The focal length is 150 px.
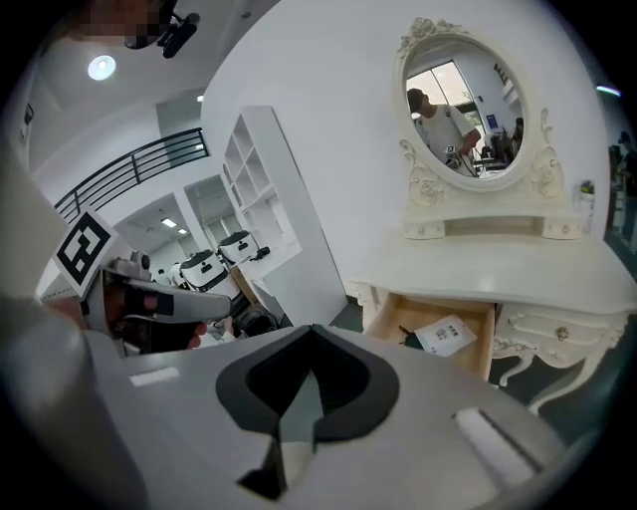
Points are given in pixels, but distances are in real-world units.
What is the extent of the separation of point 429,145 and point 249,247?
95.87 inches

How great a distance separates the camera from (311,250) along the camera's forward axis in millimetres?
1146

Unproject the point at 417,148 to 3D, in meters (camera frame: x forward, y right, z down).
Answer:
(0.462, 0.400, -0.411)

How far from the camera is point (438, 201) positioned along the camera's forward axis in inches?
20.14

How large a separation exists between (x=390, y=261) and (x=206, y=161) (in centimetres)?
364.1

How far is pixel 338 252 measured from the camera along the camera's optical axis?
1.202 meters

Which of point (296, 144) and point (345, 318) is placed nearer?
point (296, 144)

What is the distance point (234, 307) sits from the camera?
2.001m

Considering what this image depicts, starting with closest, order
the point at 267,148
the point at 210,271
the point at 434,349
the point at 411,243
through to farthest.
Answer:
the point at 434,349 < the point at 411,243 < the point at 267,148 < the point at 210,271

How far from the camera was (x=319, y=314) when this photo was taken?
1.225m

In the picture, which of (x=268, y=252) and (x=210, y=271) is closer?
(x=268, y=252)

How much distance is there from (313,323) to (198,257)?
1816 millimetres

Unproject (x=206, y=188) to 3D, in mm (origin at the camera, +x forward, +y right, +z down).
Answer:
(2806, -2490, -1435)

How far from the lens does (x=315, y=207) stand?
1.144 meters

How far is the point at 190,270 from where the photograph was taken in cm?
168.5

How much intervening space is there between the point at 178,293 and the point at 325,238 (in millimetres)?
1161

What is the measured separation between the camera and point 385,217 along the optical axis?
76.3 cm
